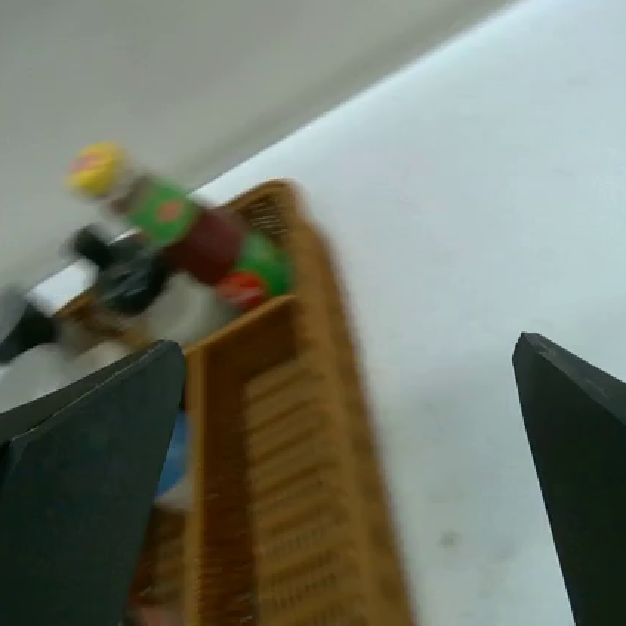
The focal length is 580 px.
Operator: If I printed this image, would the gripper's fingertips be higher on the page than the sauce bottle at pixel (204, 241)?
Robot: No.
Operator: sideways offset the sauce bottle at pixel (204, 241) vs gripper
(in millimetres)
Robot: Left by 95 mm.
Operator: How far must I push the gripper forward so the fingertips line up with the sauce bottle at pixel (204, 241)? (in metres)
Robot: Roughly 0.171 m.
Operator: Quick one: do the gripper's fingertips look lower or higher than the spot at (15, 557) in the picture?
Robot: Higher.
